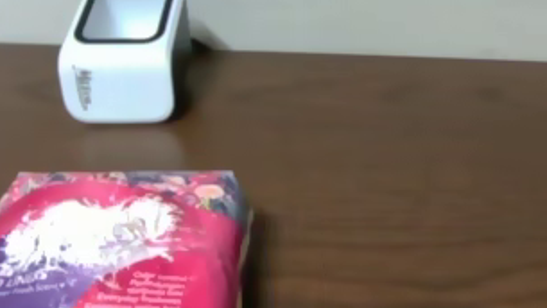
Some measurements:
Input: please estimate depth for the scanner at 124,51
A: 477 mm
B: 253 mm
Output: A
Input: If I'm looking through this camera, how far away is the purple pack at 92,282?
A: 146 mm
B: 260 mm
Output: B
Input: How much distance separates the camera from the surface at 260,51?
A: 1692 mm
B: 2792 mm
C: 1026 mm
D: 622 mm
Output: D
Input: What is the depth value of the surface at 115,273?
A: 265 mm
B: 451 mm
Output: A
